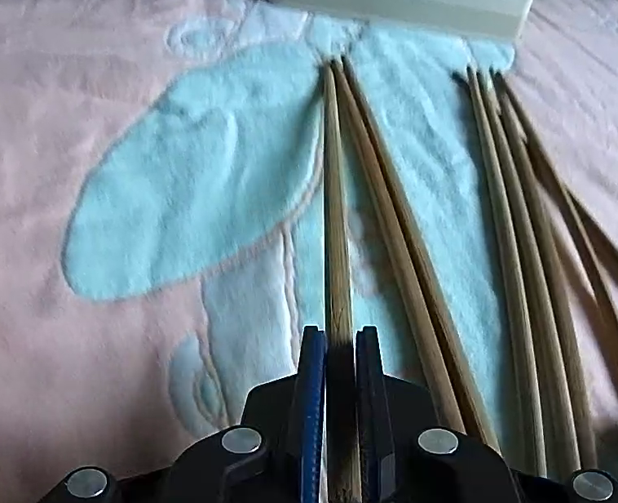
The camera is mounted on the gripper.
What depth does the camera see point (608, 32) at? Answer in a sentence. Point (608, 32) sits about 15.6 inches away.
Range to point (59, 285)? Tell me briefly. Somewhere near 6.4 inches.
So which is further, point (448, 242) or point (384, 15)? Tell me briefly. Looks like point (384, 15).
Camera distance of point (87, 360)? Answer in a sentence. Point (87, 360) sits about 5.8 inches away.
